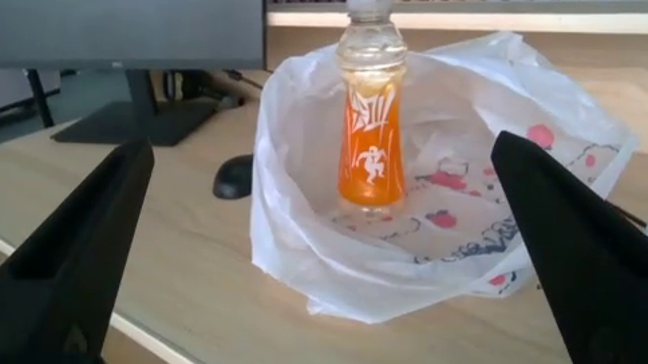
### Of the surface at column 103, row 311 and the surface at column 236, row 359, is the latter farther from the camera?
Yep.

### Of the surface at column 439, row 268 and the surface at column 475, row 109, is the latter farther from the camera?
Yep.

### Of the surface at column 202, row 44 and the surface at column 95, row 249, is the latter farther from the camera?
Nope.

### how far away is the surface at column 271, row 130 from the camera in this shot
41.3 centimetres.

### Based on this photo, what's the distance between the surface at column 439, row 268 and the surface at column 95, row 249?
31.4 centimetres.

